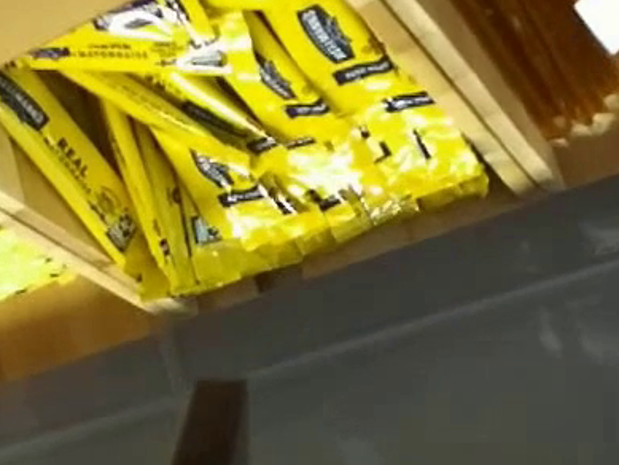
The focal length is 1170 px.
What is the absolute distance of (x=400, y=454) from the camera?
0.562m

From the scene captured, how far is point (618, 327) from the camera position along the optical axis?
0.515 metres

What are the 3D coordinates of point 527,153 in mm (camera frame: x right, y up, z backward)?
(80, 29, -426)

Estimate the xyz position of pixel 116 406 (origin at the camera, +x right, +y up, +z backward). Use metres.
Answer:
(-0.104, -0.094, -0.630)

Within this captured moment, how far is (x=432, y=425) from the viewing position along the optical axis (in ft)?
1.819

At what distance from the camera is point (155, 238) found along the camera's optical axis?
462 millimetres

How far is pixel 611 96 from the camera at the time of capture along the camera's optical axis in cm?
42.3

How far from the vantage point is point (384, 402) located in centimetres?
56.4

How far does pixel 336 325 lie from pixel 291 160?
152 millimetres

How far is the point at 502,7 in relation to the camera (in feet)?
1.262

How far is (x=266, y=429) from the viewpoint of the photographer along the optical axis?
0.592 metres

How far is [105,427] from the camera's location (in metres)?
0.634

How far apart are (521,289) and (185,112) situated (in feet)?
0.630

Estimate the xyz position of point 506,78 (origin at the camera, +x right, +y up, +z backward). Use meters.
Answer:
(0.069, 0.054, -0.410)
